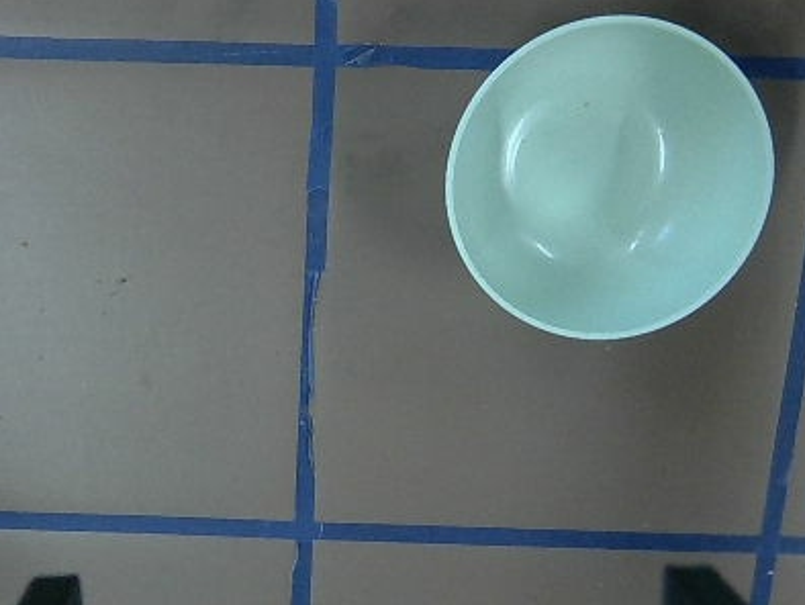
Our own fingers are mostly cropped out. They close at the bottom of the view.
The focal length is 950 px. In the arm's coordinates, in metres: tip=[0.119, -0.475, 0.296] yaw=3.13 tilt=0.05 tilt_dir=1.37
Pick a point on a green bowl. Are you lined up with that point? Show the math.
Green bowl: at (611, 158)
Going straight down, the gripper lands at: (331, 277)
Offset right in the picture ≈ 0.130 m
Offset up in the picture ≈ 0.056 m
Picture right, in the arm's axes = (cos(yaw), sin(yaw)) = (cos(3.13), sin(3.13)) = (-1.000, 0.012)
Picture up, in the arm's axes = (-sin(yaw), cos(yaw)) = (-0.012, -1.000)
Move = offset right × picture right + offset up × picture up = 0.130 × (-1.000, 0.012) + 0.056 × (-0.012, -1.000) = (-0.131, -0.054) m
New position = tip + move = (0.119, -0.475) + (-0.131, -0.054) = (-0.012, -0.529) m
Length of the move = √((-0.131)² + (-0.054)²) = 0.142 m
Lined up (within 0.02 m)? 0.142 ≥ 0.02, so no
